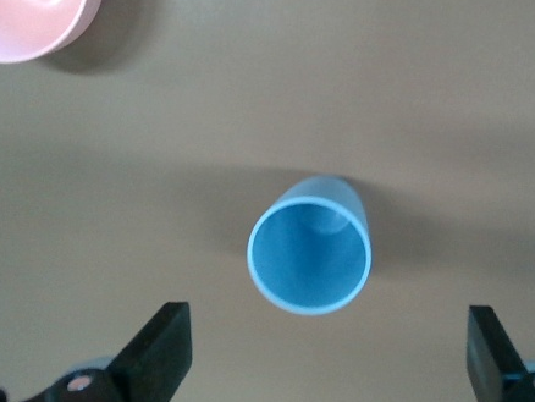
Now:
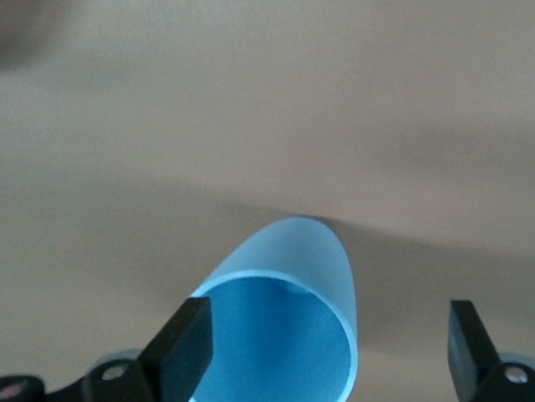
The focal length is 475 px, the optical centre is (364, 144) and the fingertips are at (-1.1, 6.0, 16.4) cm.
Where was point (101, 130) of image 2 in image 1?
[176, 116]
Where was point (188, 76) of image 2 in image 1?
[242, 75]
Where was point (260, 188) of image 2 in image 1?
[296, 155]
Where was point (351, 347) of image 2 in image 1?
[367, 256]
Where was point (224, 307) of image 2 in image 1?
[278, 227]
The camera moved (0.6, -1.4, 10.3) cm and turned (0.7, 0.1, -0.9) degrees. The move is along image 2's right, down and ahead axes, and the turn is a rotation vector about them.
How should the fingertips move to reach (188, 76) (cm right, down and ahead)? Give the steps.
In image 1: (242, 75)
Lens distortion: small
With the camera's turn undone = (242, 75) rotated by (-0.7, -0.1, 0.9) degrees = (242, 79)
Shift in x = 242 - 188 = 54 px
Pixels from centre = 242 - 364 = -122 px
Depth = (focal length × move right - pixels from centre × move ahead) / shift = (475 × 0.6 - (-122) × 10.3) / 54 = (285 - (-1256.6)) / 54 = 1541.6 / 54 = 28.5 cm
Right of the camera = (x - centre x) × depth / focal length = (188 - 364) × 28.5 / 475 = -10.6 cm
Down from the camera = (y - centre y) × depth / focal length = (76 - 144) × 28.5 / 475 = -4.1 cm
From the fingertips = (right, down, depth) - fingertips = (-10.6, -4.1, 28.5) - (-1.1, 6.0, 16.4) = (-9.5, -10.1, 12.1) cm
Between the fingers? no
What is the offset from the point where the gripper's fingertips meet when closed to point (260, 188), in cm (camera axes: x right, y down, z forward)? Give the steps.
In image 1: (296, 155)
Lens distortion: small
With the camera's turn undone = (296, 155) rotated by (-0.7, -0.1, 0.9) degrees = (295, 160)
Shift in x = 295 - 260 = 35 px
Pixels from centre = 295 - 364 = -69 px
Depth = (focal length × move right - pixels from centre × move ahead) / shift = (475 × 0.6 - (-69) × 10.3) / 35 = (285 - (-710.7)) / 35 = 995.7 / 35 = 28.4 cm
Right of the camera = (x - centre x) × depth / focal length = (260 - 364) × 28.4 / 475 = -6.2 cm
Down from the camera = (y - centre y) × depth / focal length = (188 - 144) × 28.4 / 475 = 2.6 cm
From the fingertips = (right, down, depth) - fingertips = (-6.2, 2.6, 28.4) - (-1.1, 6.0, 16.4) = (-5.1, -3.4, 12.0) cm
Between the fingers? no
